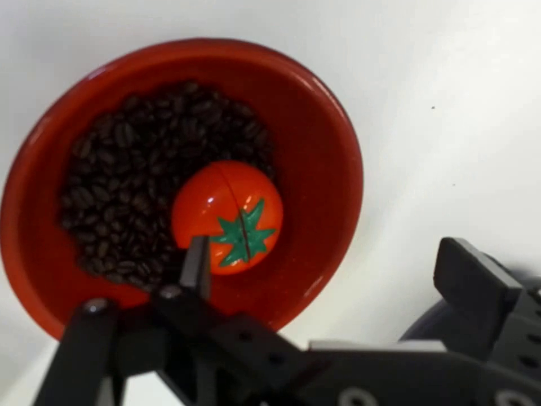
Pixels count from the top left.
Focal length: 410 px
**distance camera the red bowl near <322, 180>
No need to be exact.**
The depth is 21 centimetres.

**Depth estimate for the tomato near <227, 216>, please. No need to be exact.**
I'd say 20 centimetres.

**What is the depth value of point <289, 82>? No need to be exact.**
The camera is 17 centimetres from point <289, 82>.

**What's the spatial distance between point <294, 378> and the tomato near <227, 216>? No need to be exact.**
It's about 13 centimetres.

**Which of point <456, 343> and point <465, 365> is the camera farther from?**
Point <456, 343> is deeper.

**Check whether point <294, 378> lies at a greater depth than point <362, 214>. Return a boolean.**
False

